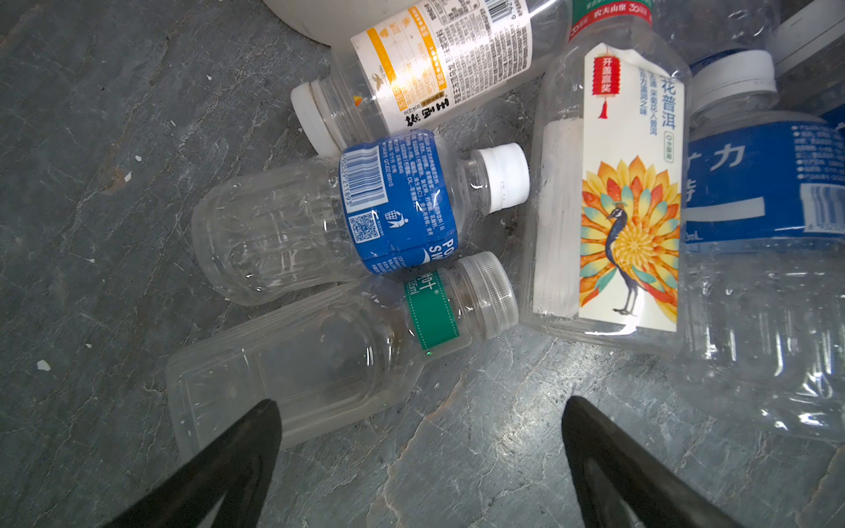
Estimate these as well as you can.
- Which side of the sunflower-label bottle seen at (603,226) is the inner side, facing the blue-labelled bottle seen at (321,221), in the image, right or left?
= left
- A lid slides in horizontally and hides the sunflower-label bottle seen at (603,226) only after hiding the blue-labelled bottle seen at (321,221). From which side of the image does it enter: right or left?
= left
